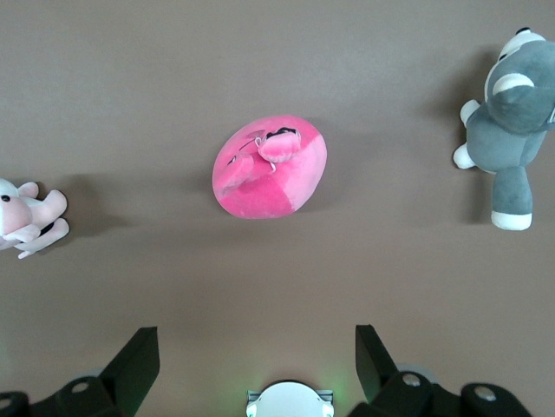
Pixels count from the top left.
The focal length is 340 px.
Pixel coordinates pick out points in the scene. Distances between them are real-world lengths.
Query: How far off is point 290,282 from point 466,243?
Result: The distance from point 466,243 to point 290,282 is 33.4cm.
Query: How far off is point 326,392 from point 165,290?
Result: The distance from point 165,290 to point 326,392 is 40.2cm.
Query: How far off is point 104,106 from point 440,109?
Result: The distance from point 440,109 to point 104,106 is 57.5cm.
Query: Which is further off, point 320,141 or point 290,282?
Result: As for point 320,141 and point 290,282, the farther away is point 290,282.
